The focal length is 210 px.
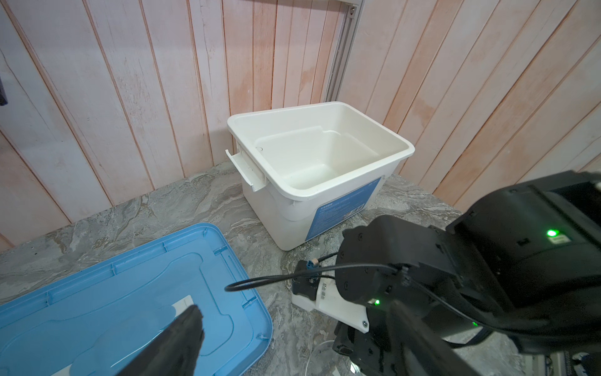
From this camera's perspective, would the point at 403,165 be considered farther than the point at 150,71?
Yes

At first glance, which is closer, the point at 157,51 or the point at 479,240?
the point at 479,240

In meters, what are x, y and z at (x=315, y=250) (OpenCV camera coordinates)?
(0.043, 0.108, 0.430)

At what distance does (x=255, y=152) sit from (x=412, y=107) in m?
0.561

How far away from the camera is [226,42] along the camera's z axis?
0.438 meters

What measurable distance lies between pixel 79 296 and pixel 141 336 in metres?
0.116

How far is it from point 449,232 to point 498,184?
58.0cm

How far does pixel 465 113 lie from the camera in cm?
56.8

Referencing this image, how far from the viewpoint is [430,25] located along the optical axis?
0.547 metres

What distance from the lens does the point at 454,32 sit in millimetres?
524

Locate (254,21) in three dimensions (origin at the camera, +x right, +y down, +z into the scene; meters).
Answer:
(-0.088, -0.351, 0.459)

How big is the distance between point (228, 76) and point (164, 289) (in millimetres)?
418

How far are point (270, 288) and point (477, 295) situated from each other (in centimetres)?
29.1

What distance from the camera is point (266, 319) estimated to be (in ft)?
1.056

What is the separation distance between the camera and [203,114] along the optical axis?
476mm

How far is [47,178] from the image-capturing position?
33.4 centimetres

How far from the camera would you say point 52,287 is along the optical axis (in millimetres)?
301

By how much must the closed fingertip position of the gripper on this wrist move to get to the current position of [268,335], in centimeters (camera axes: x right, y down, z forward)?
(-3.7, 14.1, 21.2)

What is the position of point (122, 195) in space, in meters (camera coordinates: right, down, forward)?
(-0.350, 0.003, 0.430)

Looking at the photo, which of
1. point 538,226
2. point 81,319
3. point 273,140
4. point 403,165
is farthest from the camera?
point 403,165

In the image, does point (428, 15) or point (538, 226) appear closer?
point (538, 226)

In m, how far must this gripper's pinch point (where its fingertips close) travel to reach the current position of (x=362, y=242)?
0.096

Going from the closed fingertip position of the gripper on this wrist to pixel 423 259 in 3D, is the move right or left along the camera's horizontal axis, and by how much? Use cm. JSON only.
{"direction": "right", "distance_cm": 8.5}

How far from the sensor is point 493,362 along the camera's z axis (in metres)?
0.337

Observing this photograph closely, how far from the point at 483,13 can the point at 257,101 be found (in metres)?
0.562

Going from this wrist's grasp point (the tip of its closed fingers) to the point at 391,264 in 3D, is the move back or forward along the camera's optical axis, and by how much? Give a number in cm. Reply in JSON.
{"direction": "forward", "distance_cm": 4.6}

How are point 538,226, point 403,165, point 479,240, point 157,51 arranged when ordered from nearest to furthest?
1. point 538,226
2. point 479,240
3. point 157,51
4. point 403,165
